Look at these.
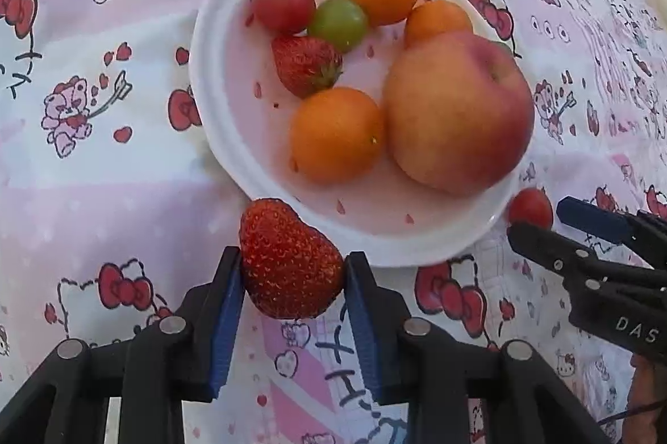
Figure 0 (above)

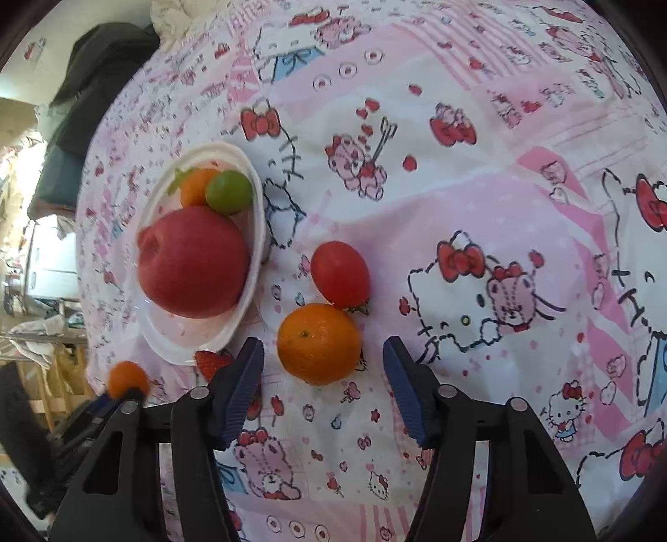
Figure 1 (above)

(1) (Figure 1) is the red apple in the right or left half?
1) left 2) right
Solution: 1
